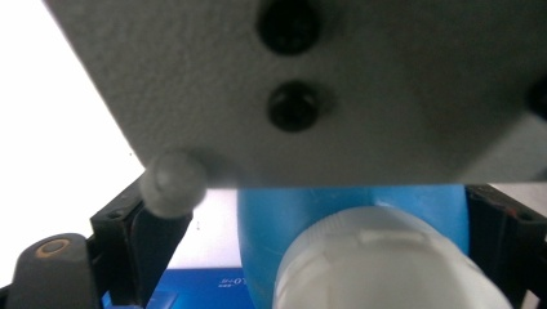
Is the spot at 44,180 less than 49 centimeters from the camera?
Yes
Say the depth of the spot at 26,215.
33.3 centimeters
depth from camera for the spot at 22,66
30.4 centimeters
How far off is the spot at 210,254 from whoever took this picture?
33.6 centimeters
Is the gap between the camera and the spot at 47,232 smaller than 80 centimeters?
Yes
